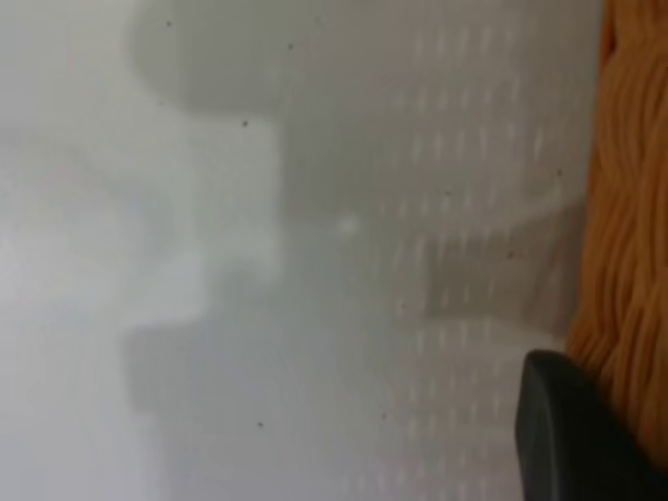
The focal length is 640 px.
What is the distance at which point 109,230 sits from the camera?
15.7 centimetres

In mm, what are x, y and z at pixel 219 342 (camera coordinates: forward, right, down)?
(162, -31, 21)

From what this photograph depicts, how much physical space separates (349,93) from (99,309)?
8.2 centimetres

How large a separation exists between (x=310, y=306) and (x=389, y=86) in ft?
0.186

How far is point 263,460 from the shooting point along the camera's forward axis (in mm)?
170

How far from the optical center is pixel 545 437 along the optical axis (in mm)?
104

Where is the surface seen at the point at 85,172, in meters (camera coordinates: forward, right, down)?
(0.153, -0.061, -0.020)

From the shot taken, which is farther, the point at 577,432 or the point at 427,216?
the point at 427,216

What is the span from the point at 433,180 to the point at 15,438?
0.126 metres

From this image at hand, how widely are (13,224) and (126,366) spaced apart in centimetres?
4.4

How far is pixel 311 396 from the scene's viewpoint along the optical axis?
166mm

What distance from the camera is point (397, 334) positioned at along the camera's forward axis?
163 millimetres

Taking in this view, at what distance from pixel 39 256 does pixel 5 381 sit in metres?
0.034

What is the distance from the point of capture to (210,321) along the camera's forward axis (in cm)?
16.0

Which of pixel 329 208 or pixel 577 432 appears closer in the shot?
pixel 577 432

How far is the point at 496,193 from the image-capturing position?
0.511ft

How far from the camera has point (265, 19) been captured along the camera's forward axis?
5.69 inches

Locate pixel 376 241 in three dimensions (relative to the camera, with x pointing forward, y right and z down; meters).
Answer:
(0.157, 0.009, -0.004)

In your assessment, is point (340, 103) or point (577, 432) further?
point (340, 103)

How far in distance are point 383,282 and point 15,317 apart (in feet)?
0.303

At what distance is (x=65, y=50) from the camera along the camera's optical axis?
0.482 ft
